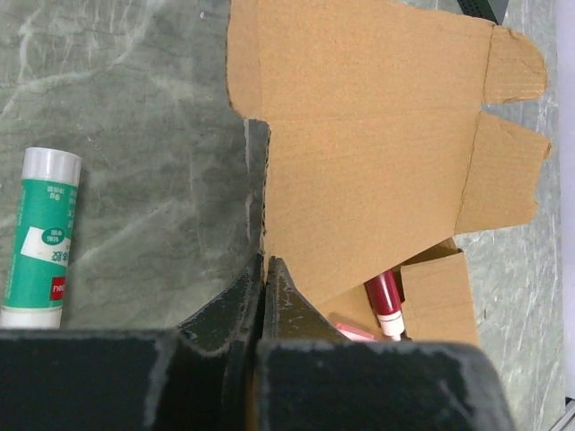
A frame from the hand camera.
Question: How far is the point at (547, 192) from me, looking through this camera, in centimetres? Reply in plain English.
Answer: Close to 57.1 cm.

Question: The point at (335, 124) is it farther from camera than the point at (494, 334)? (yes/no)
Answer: no

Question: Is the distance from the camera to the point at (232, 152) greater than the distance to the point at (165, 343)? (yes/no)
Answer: yes

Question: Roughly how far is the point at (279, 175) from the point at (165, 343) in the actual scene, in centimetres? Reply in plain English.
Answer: 12.2 cm or so.

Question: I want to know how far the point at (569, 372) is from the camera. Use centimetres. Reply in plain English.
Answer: 65.0 cm, roughly.

